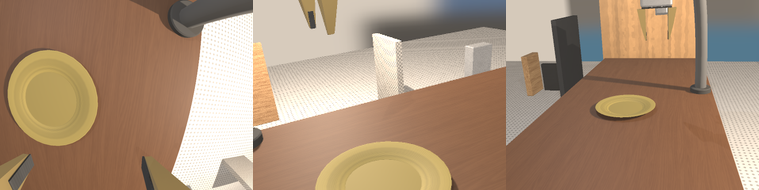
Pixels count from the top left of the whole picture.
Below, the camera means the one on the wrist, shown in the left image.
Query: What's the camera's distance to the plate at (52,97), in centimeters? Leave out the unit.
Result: 32.8
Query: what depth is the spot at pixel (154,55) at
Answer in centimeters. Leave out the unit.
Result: 33.4
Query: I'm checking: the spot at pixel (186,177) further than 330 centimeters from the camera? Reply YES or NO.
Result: NO
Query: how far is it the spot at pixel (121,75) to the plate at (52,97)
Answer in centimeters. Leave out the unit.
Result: 16.6
